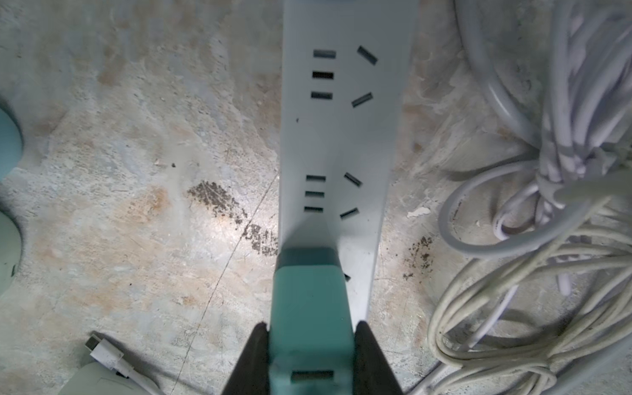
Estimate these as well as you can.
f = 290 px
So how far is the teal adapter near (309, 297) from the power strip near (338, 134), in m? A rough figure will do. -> 0.05 metres
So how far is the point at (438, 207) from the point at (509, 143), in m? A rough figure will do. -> 0.04 metres
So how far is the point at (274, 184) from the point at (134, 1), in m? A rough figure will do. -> 0.09 metres
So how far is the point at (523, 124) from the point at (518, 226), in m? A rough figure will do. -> 0.05 metres
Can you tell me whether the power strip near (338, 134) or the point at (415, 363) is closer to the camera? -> the power strip near (338, 134)
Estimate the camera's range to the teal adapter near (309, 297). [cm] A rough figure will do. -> 9 centimetres
